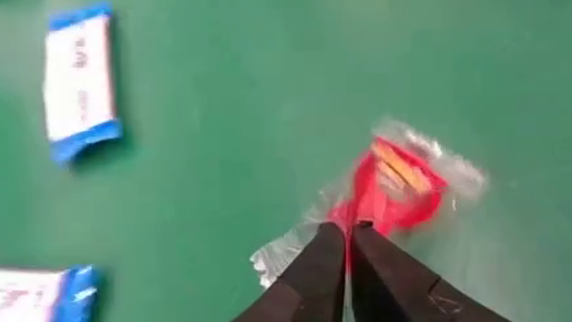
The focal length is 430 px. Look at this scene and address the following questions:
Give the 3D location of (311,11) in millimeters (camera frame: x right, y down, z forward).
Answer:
(12, -72, 206)

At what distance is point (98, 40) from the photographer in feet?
0.73

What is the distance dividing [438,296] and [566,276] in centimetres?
9.1

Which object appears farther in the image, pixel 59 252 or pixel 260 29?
pixel 260 29

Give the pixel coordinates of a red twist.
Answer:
(390,187)

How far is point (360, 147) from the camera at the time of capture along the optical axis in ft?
0.55

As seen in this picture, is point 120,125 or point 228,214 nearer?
point 228,214

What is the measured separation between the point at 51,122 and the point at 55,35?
58 mm

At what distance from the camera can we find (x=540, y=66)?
16.2cm

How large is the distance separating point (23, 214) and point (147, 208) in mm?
63

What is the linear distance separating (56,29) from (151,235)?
136mm

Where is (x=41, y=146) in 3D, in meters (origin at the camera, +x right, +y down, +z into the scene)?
(-0.118, -0.007, 0.213)

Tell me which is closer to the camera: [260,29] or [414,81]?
[414,81]

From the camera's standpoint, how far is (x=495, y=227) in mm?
141

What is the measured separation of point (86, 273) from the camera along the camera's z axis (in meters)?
0.17

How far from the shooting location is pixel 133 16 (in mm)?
238

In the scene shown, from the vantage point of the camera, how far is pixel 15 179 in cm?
20.8

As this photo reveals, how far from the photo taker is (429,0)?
0.623ft
